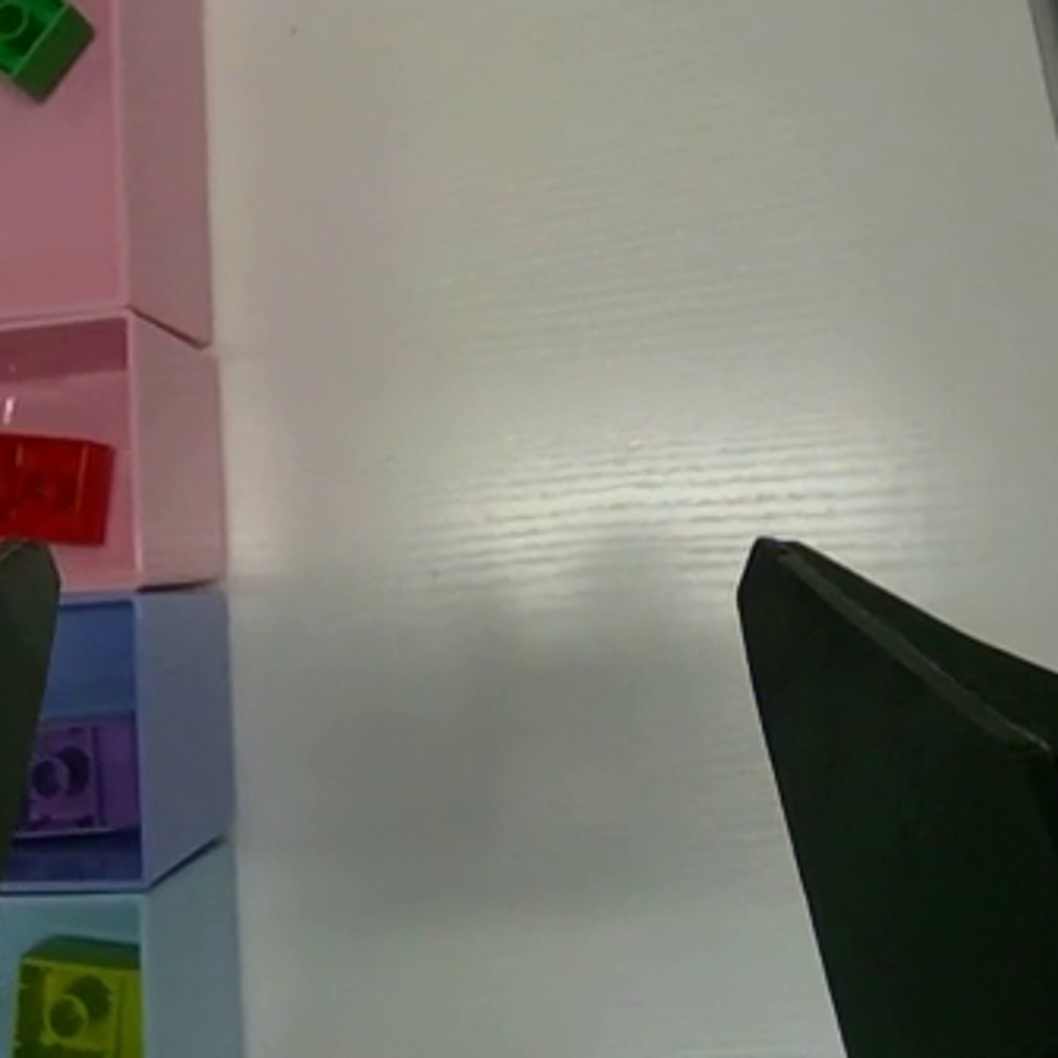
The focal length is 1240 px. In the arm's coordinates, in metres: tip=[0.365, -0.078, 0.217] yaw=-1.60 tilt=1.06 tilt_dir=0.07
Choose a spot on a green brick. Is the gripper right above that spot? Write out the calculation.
Green brick: pixel (20, 23)
Where the gripper would land: (538, 601)
Gap right in the image ≈ -0.166 m
Gap up in the image ≈ 0.190 m
Image right, in the arm's axes = (cos(yaw), sin(yaw)) = (cos(-1.60), sin(-1.60)) = (-0.029, -1.000)
Image up, in the arm's axes = (-sin(yaw), cos(yaw)) = (1.000, -0.029)
Move = gap right × image right + gap up × image up = -0.166 × (-0.029, -1.000) + 0.190 × (1.000, -0.029) = (0.195, 0.160) m
New position = tip + move = (0.365, -0.078) + (0.195, 0.160) = (0.560, 0.082) m
Length of the move = √(0.195² + 0.160²) = 0.252 m
Lined up (within 0.02 m)? 0.252 ≥ 0.02, so no
